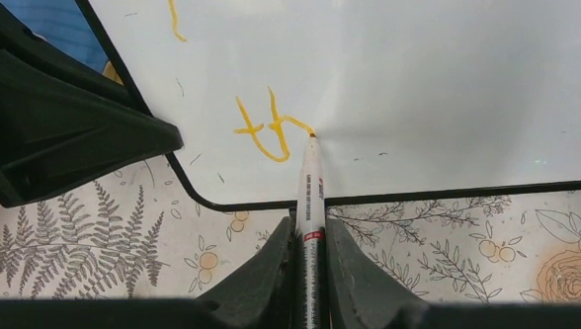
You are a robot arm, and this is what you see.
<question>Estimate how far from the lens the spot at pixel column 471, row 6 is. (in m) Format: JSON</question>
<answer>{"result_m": 0.158}</answer>
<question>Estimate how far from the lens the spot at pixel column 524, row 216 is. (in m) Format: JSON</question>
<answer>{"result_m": 0.228}</answer>
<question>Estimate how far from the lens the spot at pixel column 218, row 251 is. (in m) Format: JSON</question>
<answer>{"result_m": 0.278}</answer>
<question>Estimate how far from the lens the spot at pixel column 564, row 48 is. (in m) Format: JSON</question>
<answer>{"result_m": 0.160}</answer>
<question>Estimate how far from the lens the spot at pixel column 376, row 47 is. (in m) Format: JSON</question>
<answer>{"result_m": 0.177}</answer>
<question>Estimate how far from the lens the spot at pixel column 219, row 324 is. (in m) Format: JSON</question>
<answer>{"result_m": 0.041}</answer>
